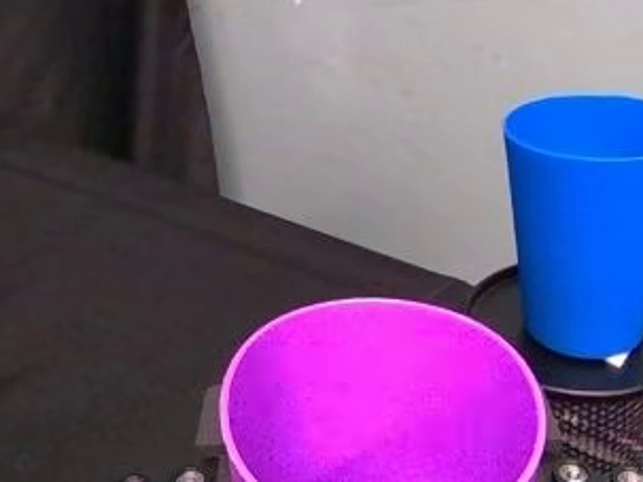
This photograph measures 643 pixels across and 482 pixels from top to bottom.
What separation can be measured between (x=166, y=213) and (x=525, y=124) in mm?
381

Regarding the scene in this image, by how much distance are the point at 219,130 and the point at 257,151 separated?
69 mm

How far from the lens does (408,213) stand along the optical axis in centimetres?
92.1

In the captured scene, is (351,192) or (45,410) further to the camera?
(351,192)

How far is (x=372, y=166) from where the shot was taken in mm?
925

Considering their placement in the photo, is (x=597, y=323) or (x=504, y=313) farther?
(x=504, y=313)

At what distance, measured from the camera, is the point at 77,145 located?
3.103 feet

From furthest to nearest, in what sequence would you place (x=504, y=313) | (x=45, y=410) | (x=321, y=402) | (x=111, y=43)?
(x=111, y=43)
(x=45, y=410)
(x=504, y=313)
(x=321, y=402)

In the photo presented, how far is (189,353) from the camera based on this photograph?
48.3 centimetres

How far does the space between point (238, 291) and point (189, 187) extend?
15.9 centimetres

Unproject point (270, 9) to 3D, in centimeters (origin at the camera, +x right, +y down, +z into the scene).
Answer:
(-5.8, -26.2, 92.4)

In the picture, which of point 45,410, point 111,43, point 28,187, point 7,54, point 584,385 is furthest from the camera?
point 111,43

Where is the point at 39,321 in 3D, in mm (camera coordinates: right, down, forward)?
(-174, 49, 520)

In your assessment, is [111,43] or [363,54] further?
[111,43]

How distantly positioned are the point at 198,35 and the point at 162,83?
87 mm

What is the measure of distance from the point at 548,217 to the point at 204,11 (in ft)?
2.634

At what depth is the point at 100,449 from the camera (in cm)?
42.1

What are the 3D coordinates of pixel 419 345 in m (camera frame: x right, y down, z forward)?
(0.018, 0.019, 0.161)

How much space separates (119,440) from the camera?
1.394 ft

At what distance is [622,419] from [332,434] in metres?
0.161

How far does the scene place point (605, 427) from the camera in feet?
0.967

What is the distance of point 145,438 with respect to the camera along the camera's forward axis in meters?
0.425

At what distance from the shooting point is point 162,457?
16.26 inches
